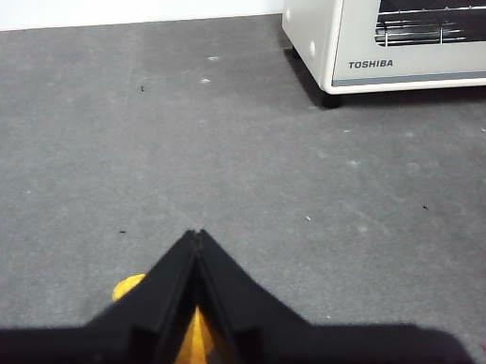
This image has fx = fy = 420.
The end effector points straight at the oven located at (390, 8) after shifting 16.5 centimeters to the right and 6.3 centimeters up.
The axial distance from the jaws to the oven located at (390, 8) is 28.2 centimeters.
